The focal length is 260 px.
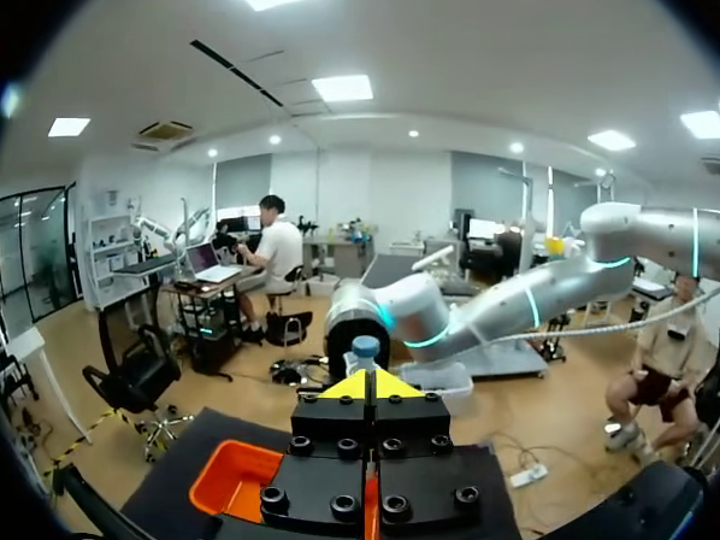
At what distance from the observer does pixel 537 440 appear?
3.300ft

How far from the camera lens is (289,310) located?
10.151 ft

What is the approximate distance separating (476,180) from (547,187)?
5.898ft

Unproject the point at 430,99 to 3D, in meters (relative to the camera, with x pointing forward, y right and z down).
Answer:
(2.523, 0.834, -2.082)

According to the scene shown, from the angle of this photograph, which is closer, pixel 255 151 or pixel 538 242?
pixel 538 242

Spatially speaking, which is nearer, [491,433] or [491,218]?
[491,433]

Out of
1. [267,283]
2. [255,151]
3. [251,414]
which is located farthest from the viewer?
[255,151]

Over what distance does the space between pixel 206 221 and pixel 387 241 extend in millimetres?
3322

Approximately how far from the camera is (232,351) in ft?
6.837

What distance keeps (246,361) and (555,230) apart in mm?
6041

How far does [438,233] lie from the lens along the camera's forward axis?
4865 millimetres

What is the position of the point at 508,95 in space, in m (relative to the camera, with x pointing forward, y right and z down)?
(1.969, 1.608, -1.935)

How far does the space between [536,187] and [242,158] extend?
657.5 centimetres

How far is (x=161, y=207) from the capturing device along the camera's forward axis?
12.412 ft

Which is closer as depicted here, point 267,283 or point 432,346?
point 432,346

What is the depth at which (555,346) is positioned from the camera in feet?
5.770

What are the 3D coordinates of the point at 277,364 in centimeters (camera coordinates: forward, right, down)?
(193.1, -68.4, 77.5)

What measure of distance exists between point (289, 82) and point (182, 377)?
9.754 ft

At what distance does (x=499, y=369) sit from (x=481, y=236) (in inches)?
136.63

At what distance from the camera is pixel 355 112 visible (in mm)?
3033

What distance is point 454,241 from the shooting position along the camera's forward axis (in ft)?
14.821

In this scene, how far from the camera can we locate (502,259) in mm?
3925

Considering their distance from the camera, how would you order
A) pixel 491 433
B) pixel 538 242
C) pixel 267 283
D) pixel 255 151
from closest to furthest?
1. pixel 491 433
2. pixel 267 283
3. pixel 538 242
4. pixel 255 151
